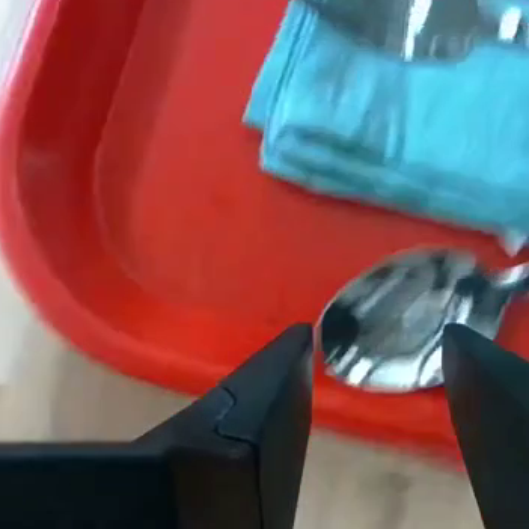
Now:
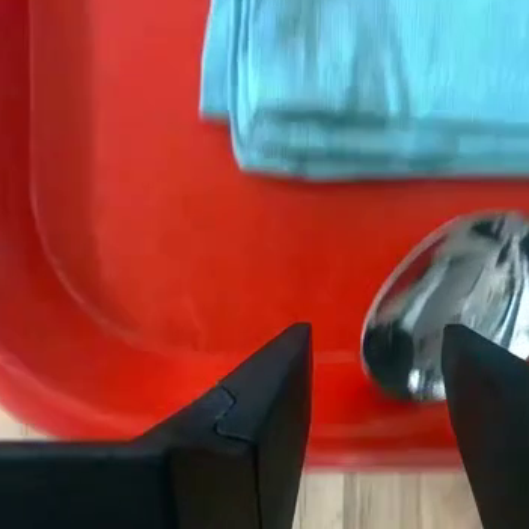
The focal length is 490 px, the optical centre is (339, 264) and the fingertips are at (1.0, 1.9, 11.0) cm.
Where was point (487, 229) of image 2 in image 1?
[439, 260]
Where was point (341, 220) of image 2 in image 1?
[329, 227]
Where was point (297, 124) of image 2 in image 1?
[314, 145]
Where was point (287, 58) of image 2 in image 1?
[317, 95]
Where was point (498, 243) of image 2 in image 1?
[445, 273]
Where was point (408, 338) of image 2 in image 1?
[356, 323]
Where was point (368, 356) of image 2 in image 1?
[323, 336]
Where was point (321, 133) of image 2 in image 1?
[331, 156]
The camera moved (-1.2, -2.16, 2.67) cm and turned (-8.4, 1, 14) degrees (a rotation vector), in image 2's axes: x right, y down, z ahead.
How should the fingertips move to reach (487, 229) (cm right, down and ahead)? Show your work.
Same point in image 1: (439, 260)
Lens distortion: small
Without the rotation = (439, 260) rotated by (8.4, -1, -14) degrees = (419, 165)
Parallax in x = 419 − 487 = -68 px
Pixels from centre = 419 − 339 = 80 px
Depth = (focal length × move right − pixels from centre × move ahead) / parallax = (490 × (-1.2) − 80 × 2.67) / (-68) = (-588 − 213.6) / (-68) = -801.6 / (-68) = 11.8 cm
Right of the camera = (x − centre x) × depth / focal length = (487 − 339) × 11.8 / 490 = 3.6 cm
Down from the camera = (y − centre y) × depth / focal length = (229 − 264) × 11.8 / 490 = -0.8 cm
Offset = (right, down, depth) − fingertips = (3.6, -0.8, 11.8) − (1.0, 1.9, 11.0) = (2.6, -2.7, 0.8) cm
Is that point where the fingertips would close? no
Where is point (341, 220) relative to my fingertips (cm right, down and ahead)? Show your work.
Same point in image 1: (329, 227)
Lens distortion: small
Without the rotation = (329, 227) rotated by (8.4, -1, -14) degrees = (302, 159)
Parallax in y = 159 − 220 = -61 px
Pixels from centre = 159 − 264 = -105 px
Depth = (focal length × move down − pixels from centre × move ahead) / parallax = (490 × (-2.16) − (-105) × 2.67) / (-61) = (-1058.4 − (-280.35)) / (-61) = -778.05 / (-61) = 12.8 cm
Right of the camera = (x − centre x) × depth / focal length = (341 − 339) × 12.8 / 490 = 0.1 cm
Down from the camera = (y − centre y) × depth / focal length = (220 − 264) × 12.8 / 490 = -1.1 cm
Offset = (right, down, depth) − fingertips = (0.1, -1.1, 12.8) − (1.0, 1.9, 11.0) = (-0.9, -3.0, 1.8) cm
Is that point where the fingertips would close? no
